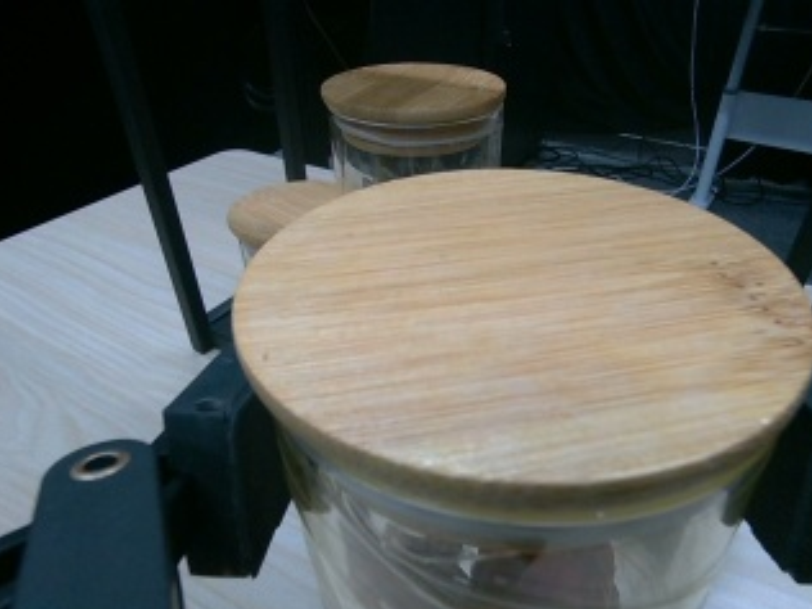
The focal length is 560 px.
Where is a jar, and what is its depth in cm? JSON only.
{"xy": [522, 386], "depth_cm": 5.9}
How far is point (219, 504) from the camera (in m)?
0.069
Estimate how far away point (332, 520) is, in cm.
6.4
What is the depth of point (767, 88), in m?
1.714
